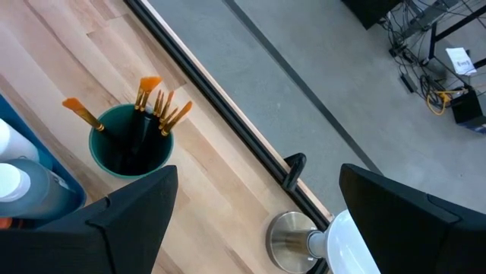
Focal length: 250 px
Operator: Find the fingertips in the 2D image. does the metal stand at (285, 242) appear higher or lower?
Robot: The metal stand at (285, 242) is lower in the 2D image.
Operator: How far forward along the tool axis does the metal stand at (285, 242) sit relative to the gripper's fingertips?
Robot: Close to 22.9 cm.
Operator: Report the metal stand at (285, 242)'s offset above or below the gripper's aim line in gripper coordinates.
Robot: Move 25.9 cm down.
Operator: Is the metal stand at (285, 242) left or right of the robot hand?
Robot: Should be right.
